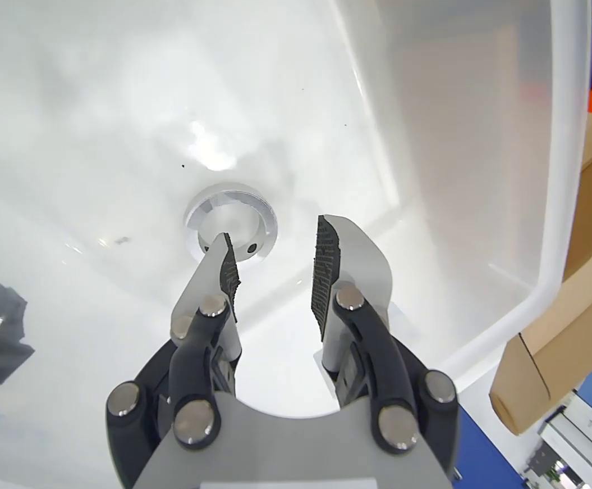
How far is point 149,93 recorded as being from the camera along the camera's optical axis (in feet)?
0.382

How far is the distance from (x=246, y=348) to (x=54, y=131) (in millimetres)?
177

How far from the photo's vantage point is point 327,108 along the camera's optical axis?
0.467 feet

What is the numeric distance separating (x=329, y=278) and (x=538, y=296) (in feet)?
0.349

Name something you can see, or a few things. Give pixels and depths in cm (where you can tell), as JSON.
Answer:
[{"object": "white plastic bin", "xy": [556, 190], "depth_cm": 8.7}, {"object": "silver metal ring", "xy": [231, 223]}]

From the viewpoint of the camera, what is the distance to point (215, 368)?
7.5 centimetres

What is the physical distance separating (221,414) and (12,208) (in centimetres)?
14.2

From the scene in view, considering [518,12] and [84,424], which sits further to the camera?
[84,424]

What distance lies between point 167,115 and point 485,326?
185 mm

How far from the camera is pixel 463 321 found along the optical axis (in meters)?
0.138

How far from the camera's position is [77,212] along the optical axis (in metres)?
0.131

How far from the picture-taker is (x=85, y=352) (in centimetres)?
16.7

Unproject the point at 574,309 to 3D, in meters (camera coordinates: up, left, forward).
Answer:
(-0.080, -0.340, 0.301)

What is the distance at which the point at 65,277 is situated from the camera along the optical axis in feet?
0.470

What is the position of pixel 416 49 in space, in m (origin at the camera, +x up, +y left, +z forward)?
(0.076, -0.047, 0.100)

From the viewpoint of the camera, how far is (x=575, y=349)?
0.327 m

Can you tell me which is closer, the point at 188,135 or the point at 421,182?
the point at 188,135

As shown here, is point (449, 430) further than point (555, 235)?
No
